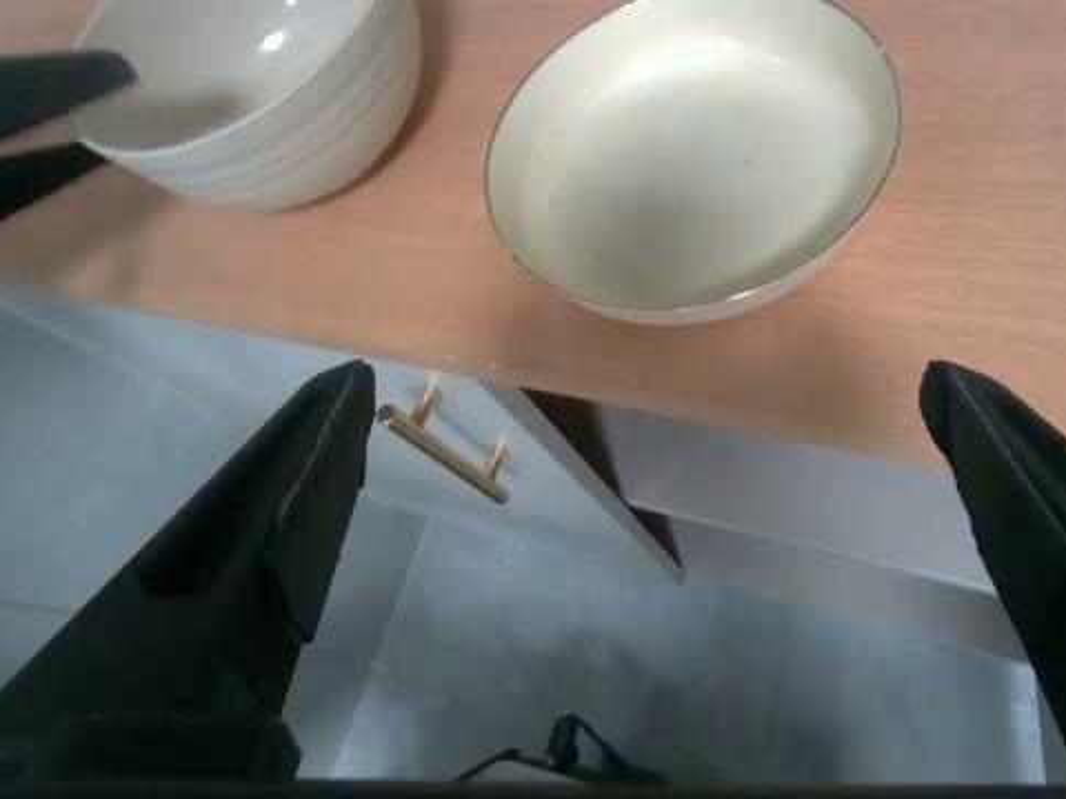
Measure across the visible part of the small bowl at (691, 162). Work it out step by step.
Physical span ≈ 15.1 cm
Opposite edges: (489, 162), (893, 162)
Span in pixels = 893 − 489 = 404 px
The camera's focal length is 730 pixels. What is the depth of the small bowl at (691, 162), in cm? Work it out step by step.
Depth = focal length × physical span ÷ span in pixels = 730 × 15.1 ÷ 404 = 27.3 cm
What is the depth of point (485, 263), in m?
0.307
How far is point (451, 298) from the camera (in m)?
0.302
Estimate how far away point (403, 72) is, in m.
0.313
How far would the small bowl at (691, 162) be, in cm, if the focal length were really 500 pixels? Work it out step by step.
Depth = focal length × physical span ÷ span in pixels = 500 × 15.1 ÷ 404 = 18.7 cm
